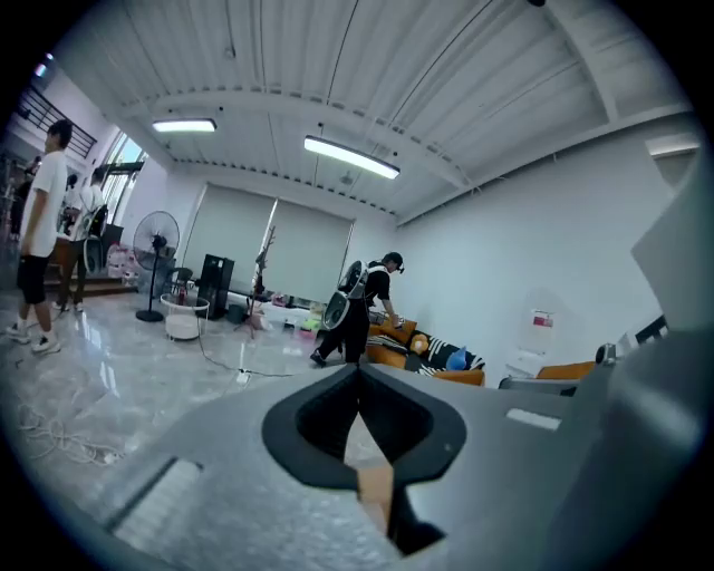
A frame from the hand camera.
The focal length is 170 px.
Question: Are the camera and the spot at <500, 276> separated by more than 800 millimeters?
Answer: Yes.

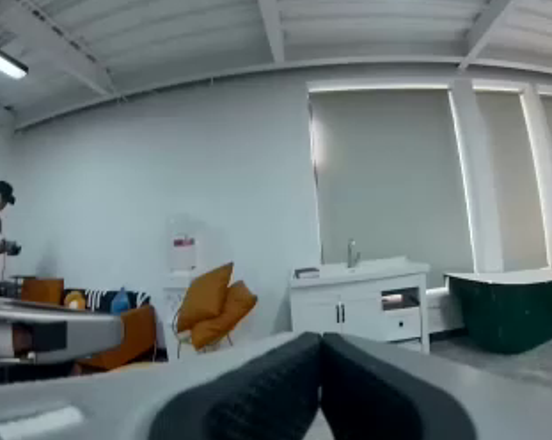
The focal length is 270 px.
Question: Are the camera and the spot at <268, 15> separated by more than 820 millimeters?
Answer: Yes.

